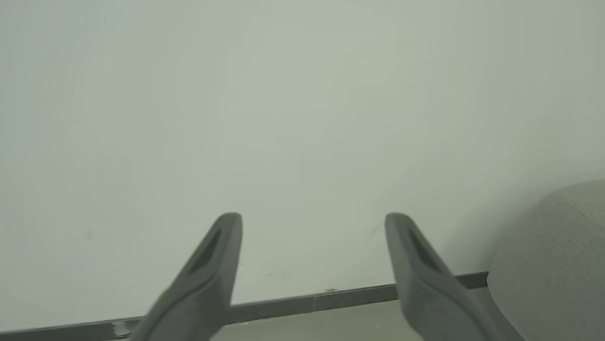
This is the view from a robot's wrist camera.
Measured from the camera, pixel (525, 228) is 557 mm away.
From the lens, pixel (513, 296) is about 564 mm away.
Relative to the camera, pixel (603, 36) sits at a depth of 516 mm.
